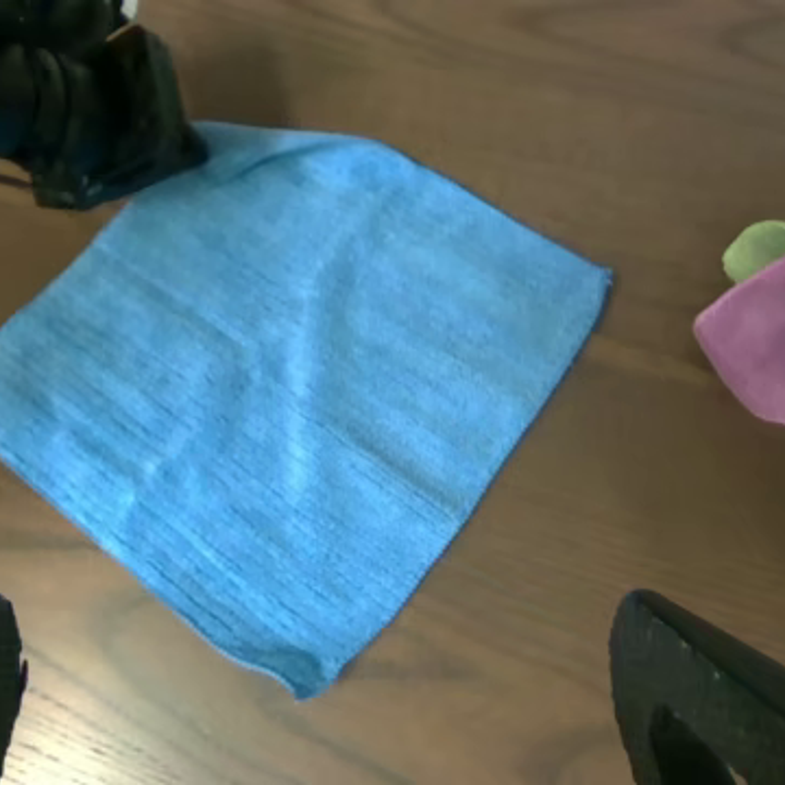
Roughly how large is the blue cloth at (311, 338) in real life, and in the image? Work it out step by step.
True size ≈ 30.2 cm
Edge pixels: (119, 560), (448, 181)
Size in pixels = √((448 − 119)² + (560 − 181)²) = 502 px
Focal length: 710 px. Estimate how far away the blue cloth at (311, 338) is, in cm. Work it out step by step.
Distance = focal length × true size ÷ size in pixels = 710 × 30.2 ÷ 502 = 42.7 cm
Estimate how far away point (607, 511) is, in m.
0.37
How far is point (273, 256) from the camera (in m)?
0.45
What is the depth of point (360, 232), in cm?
44.4
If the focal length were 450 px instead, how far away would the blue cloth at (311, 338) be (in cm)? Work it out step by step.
Distance = focal length × true size ÷ size in pixels = 450 × 30.2 ÷ 502 = 27.1 cm
